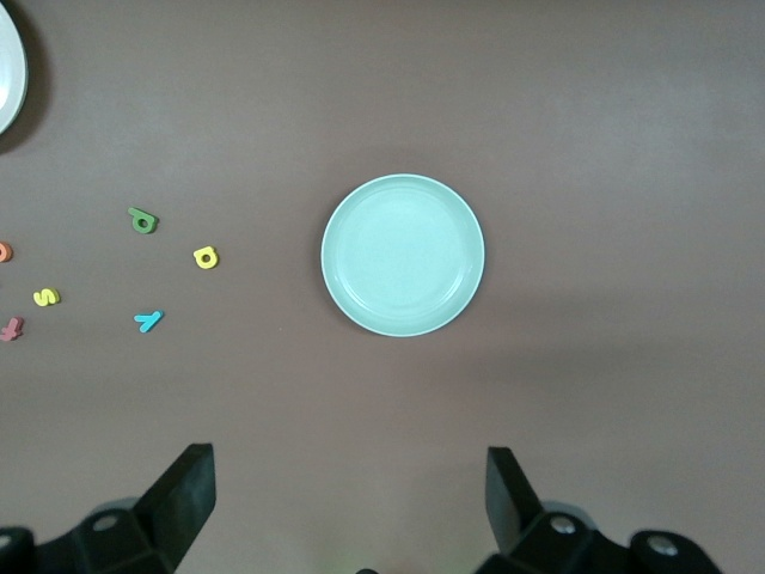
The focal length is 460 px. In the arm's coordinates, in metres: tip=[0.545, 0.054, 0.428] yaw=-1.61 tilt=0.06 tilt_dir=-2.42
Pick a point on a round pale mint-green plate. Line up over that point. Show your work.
Round pale mint-green plate: pixel (402, 245)
Going straight down, the gripper lands at: (359, 282)
Error right in the picture ≈ 0.054 m
Error up in the picture ≈ 0.046 m
Picture right, in the arm's axes = (cos(yaw), sin(yaw)) = (cos(-1.61), sin(-1.61)) = (-0.039, -0.999)
Picture up, in the arm's axes = (-sin(yaw), cos(yaw)) = (0.999, -0.039)
Move = error right · picture right + error up · picture up = 0.054 · (-0.039, -0.999) + 0.046 · (0.999, -0.039) = (0.044, -0.056) m
New position = tip + move = (0.545, 0.054) + (0.044, -0.056) = (0.589, -0.002) m
Distance to move = √(0.044² + (-0.056)²) = 0.071 m
Lined up before moving (within 0.02 m)? 0.071 ≥ 0.02, so no
